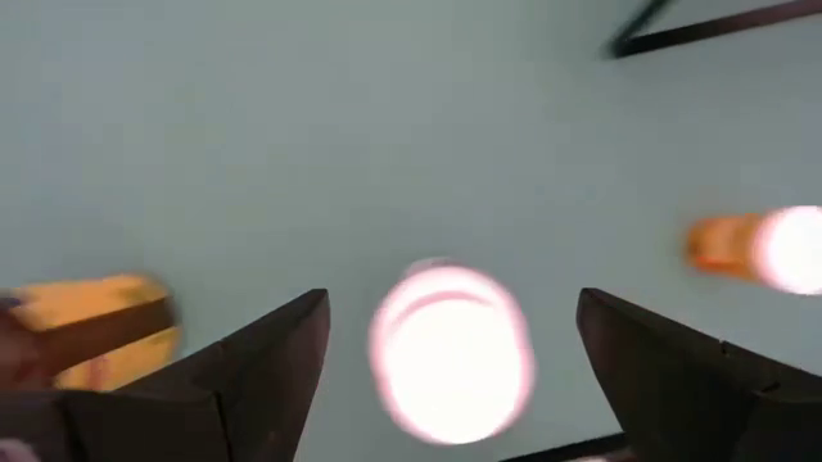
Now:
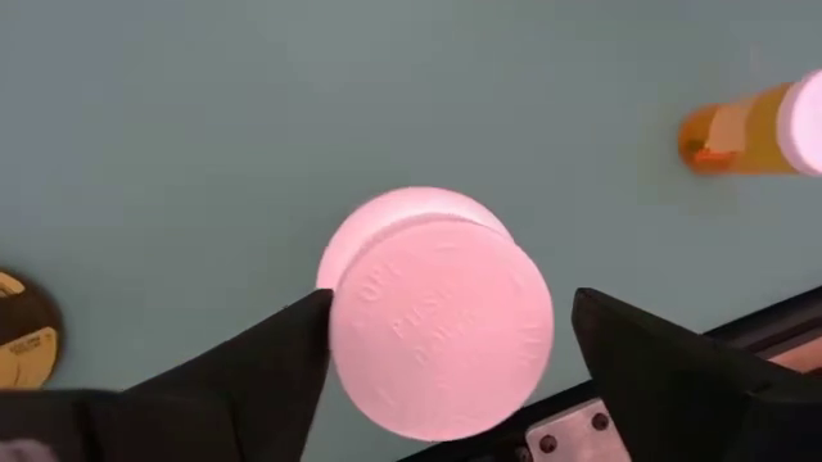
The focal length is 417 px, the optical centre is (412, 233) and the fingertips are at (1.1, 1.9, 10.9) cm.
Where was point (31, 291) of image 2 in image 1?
[169, 298]
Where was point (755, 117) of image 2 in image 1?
[736, 236]
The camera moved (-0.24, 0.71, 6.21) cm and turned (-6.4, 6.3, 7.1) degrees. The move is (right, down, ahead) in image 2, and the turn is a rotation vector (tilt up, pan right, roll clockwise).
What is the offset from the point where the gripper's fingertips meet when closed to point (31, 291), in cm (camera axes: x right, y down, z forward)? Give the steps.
Same point in image 1: (169, 298)
Lens distortion: small
Corrected for the turn = (169, 298) rotated by (6.4, -6.3, -7.1) degrees = (116, 288)
Disparity in x = 116 - 31 = 85 px
Pixels from centre = 116 - 412 = -296 px
Depth = (focal length · move right - pixels from centre · move ahead) / disparity = (417 · (-0.24) - (-296) · 6.21) / 85 = (-100.08 - (-1838.16)) / 85 = 1738.08 / 85 = 20.4 cm
Right of the camera ≈ -18.9 cm
Down from the camera ≈ 2.9 cm
Offset = (right, down, depth) - fingertips = (-18.9, 2.9, 20.4) - (1.1, 1.9, 10.9) = (-20.0, 1.0, 9.5) cm
Between the fingers? no
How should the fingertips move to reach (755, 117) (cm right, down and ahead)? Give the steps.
Same point in image 1: (736, 236)
Lens distortion: small
Corrected for the turn = (736, 236) rotated by (6.4, -6.3, -7.1) degrees = (666, 156)
Disparity in x = 666 - 755 = -89 px
Pixels from centre = 666 - 412 = 254 px
Depth = (focal length · move right - pixels from centre · move ahead) / disparity = (417 · (-0.24) - 254 · 6.21) / (-89) = (-100.08 - 1577.34) / (-89) = -1677.42 / (-89) = 18.8 cm
Right of the camera ≈ 15.7 cm
Down from the camera ≈ -5.3 cm
Offset = (right, down, depth) - fingertips = (15.7, -5.3, 18.8) - (1.1, 1.9, 10.9) = (14.6, -7.2, 7.9) cm
Between the fingers? no
